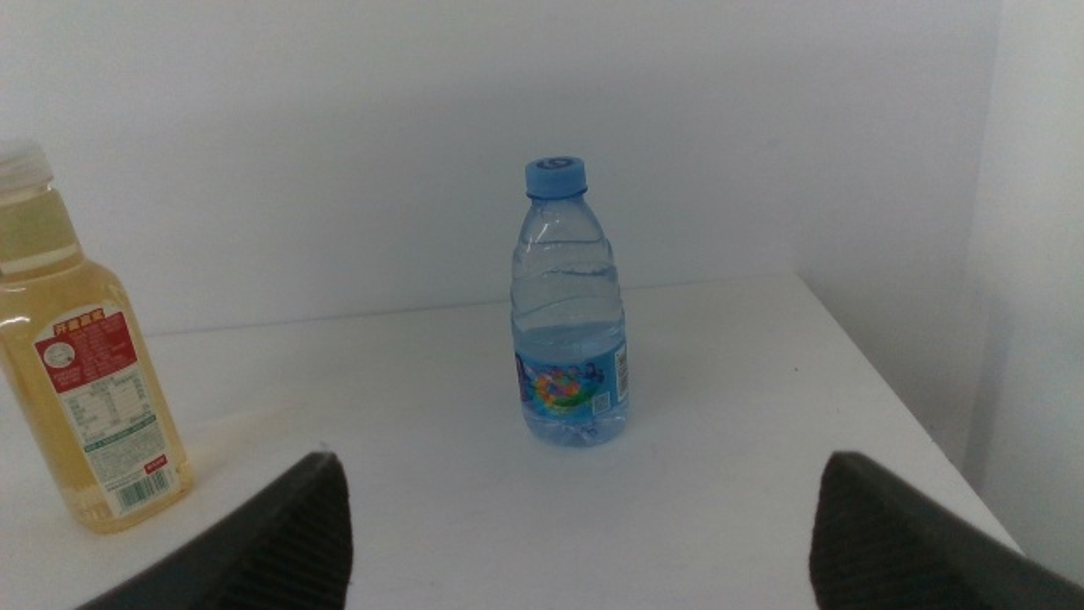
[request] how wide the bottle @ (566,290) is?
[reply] The estimated width of the bottle @ (566,290) is 0.060 metres.
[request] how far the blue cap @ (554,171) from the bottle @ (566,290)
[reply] The 3D distance between the blue cap @ (554,171) and the bottle @ (566,290) comes to 0.063 metres.
